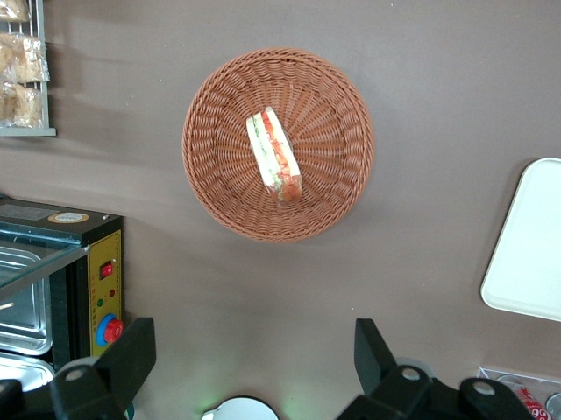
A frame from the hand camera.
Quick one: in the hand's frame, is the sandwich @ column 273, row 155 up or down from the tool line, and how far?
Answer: Up: 0.08 meters
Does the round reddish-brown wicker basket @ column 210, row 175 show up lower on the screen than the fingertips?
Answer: No
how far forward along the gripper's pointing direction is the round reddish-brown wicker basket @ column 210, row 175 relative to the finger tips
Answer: 0.41 meters
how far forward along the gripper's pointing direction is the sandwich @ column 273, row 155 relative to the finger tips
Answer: 0.32 meters
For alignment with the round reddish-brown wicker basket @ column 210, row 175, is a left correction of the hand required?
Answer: Yes
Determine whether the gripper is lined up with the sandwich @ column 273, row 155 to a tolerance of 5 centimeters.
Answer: No
